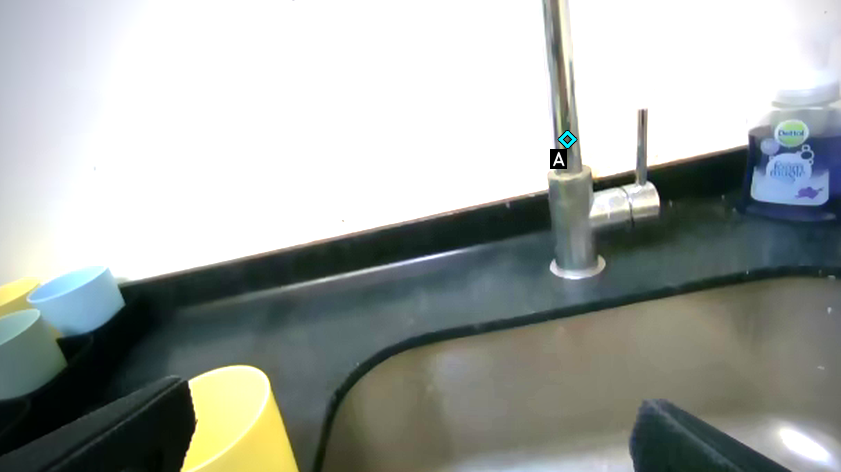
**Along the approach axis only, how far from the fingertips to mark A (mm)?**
323

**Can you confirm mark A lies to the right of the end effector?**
Yes.

